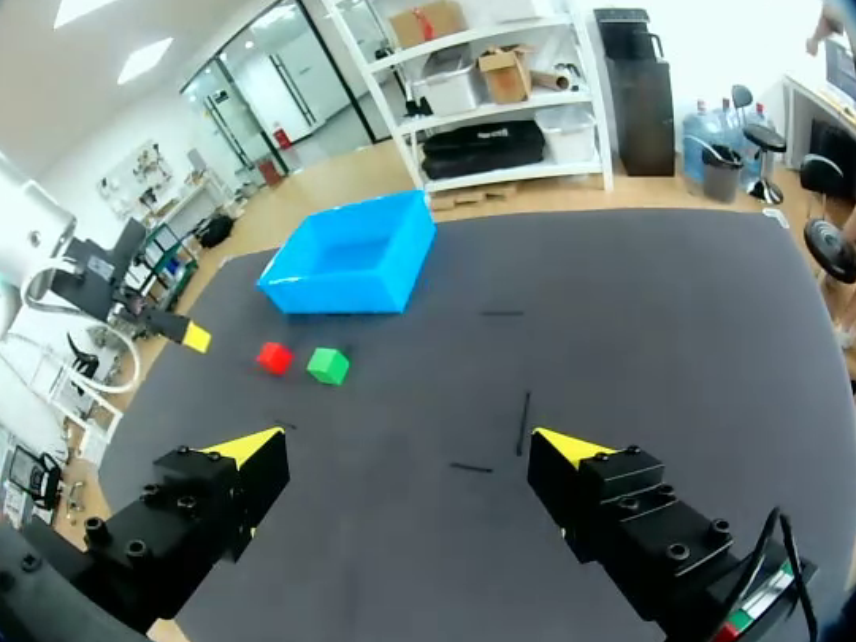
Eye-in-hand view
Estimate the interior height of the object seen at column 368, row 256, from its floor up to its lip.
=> About 7cm.
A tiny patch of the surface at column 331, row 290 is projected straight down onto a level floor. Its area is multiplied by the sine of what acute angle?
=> About 1°.
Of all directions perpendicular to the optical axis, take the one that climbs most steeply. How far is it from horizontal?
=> About 45°.
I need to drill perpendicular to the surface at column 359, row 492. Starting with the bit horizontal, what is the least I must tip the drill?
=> About 90°.
